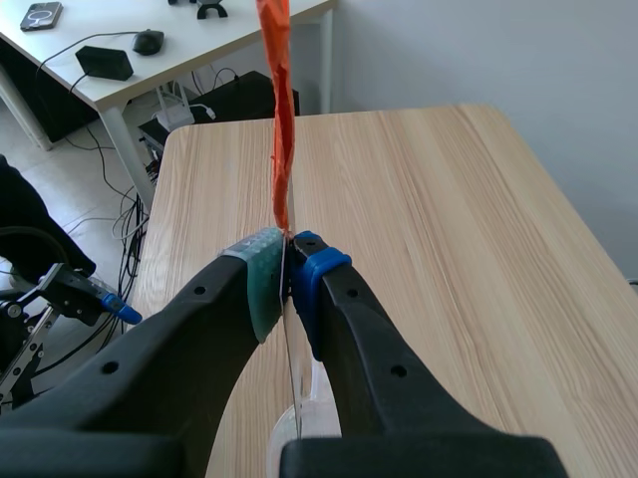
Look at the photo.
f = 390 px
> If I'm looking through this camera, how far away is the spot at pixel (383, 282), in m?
0.48 m
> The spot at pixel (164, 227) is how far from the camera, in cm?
54 cm
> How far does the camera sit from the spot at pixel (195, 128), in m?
0.68 m
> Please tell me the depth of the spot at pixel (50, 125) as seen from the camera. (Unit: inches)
72 in
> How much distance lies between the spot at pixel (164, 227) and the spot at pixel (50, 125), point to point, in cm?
175 cm
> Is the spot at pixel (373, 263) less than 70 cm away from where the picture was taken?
Yes
